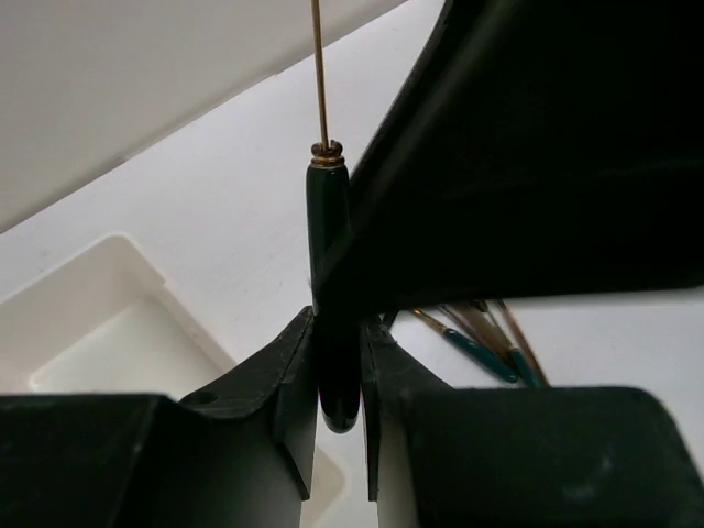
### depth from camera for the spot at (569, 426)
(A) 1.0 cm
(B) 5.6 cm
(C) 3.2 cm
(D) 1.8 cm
C

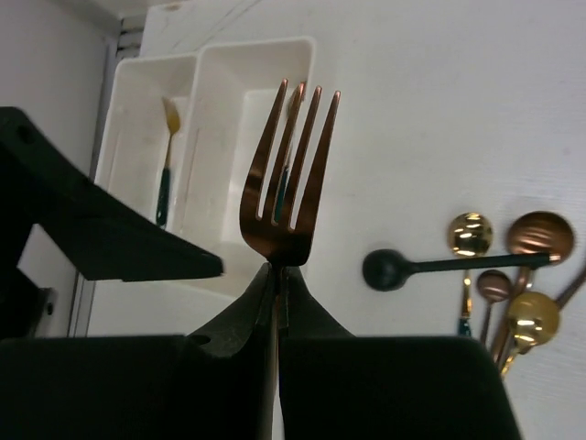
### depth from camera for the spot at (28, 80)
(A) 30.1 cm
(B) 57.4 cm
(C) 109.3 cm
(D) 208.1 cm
B

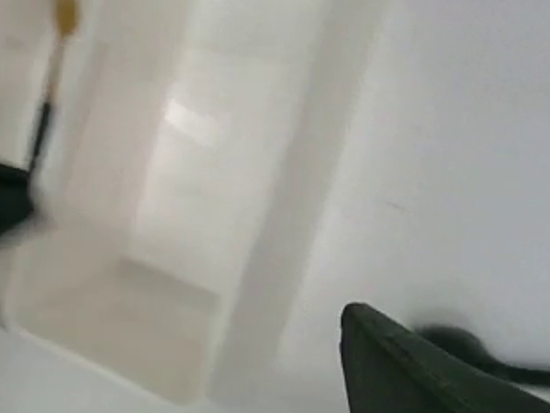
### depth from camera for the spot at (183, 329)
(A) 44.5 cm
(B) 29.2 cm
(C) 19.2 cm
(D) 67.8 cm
A

